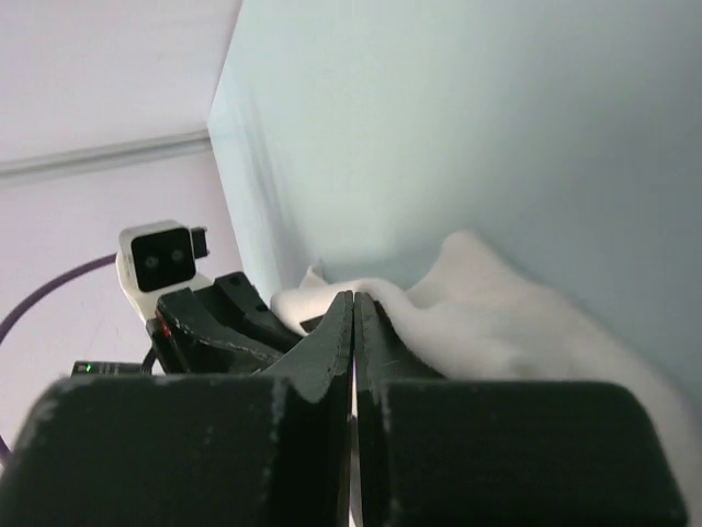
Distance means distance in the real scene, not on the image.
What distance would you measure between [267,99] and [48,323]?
0.58 m

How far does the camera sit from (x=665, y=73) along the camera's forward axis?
0.240 feet

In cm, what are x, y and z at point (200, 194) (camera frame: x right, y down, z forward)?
(-26.3, -14.0, 73.9)

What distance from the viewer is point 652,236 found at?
0.268ft

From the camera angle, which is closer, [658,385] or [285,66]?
[658,385]

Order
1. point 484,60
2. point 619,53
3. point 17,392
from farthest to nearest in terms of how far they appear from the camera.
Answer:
1. point 17,392
2. point 484,60
3. point 619,53

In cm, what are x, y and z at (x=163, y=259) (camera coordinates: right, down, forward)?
(-13.1, -1.0, 29.6)

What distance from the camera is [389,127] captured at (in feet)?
0.55

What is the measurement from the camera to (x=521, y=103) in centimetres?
10.4

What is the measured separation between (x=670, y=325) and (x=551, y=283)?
30 millimetres

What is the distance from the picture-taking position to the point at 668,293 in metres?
0.08

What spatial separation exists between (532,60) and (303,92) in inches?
6.96

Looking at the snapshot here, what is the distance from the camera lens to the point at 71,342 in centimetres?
68.3

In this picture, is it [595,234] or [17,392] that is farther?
[17,392]

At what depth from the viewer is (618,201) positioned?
8.7cm

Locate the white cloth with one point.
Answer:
(494,329)

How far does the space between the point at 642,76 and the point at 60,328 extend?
807mm

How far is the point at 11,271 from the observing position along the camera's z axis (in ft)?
2.11
